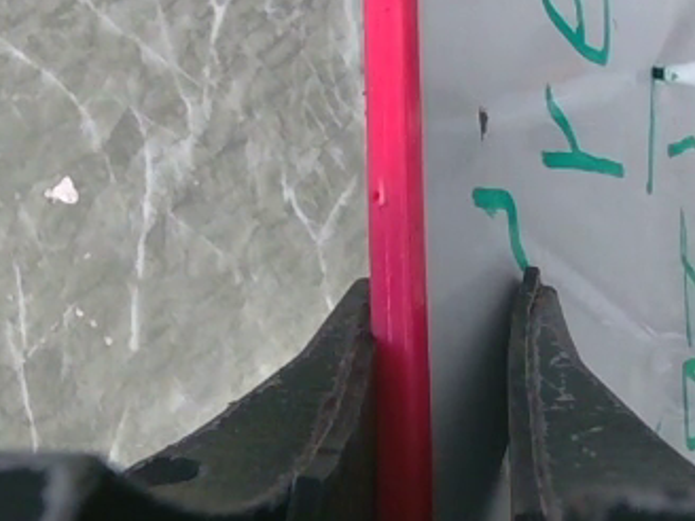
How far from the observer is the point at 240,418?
0.308ft

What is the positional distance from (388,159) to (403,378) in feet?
0.091

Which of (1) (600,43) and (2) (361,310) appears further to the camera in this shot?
(1) (600,43)

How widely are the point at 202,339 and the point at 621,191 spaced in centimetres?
22.9

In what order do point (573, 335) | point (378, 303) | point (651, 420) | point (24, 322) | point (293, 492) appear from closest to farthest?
point (293, 492), point (378, 303), point (573, 335), point (651, 420), point (24, 322)

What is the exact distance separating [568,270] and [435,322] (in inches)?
1.86

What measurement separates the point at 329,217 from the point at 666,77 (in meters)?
0.186

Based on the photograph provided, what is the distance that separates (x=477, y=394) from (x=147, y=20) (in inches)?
11.80

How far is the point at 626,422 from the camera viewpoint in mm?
87

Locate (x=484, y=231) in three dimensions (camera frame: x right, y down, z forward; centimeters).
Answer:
(2.0, -0.4, 13.3)

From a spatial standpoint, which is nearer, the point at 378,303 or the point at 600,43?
the point at 378,303

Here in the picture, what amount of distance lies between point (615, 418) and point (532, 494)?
0.021m

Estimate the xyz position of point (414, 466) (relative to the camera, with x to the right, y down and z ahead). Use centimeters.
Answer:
(0.9, 2.5, 11.3)

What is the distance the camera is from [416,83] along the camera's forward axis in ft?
0.397

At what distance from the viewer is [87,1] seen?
0.387 m

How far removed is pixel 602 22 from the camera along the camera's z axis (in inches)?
7.09

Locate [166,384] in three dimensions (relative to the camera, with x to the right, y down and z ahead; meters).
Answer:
(-0.069, 0.048, 0.379)

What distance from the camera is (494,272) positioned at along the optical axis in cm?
13.6

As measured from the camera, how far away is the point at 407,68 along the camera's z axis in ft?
0.391

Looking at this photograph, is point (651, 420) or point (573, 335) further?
point (651, 420)

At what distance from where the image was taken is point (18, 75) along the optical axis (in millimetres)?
389

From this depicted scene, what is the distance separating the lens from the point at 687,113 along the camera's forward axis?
0.747 ft

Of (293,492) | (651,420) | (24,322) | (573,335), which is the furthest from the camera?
(24,322)
